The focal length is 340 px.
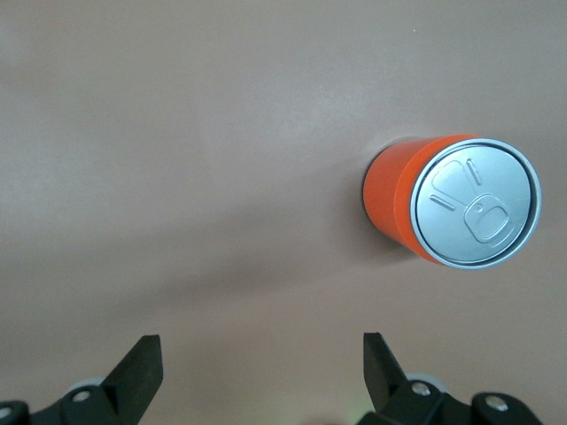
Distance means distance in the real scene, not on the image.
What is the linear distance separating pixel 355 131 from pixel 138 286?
490 mm

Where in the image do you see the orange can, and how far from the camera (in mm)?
(447,200), 425 mm

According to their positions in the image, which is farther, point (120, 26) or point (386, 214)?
point (120, 26)

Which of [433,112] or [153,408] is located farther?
[153,408]

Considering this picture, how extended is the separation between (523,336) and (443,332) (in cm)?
16.3

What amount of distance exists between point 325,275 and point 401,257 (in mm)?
148

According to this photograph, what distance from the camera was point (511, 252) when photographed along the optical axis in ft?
1.447

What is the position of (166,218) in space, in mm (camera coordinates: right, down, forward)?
(-215, 8, 621)

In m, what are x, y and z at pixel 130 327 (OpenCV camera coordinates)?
(-0.297, 0.217, 0.653)

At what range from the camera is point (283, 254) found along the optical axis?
0.638 metres

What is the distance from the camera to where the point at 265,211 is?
62.4 cm

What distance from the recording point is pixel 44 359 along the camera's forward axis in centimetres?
65.5

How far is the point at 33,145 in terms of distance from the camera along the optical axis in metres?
0.591

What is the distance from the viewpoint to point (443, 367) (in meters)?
0.684

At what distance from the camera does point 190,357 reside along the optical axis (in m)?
0.666

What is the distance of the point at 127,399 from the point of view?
0.386ft

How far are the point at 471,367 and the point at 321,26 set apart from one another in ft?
2.337
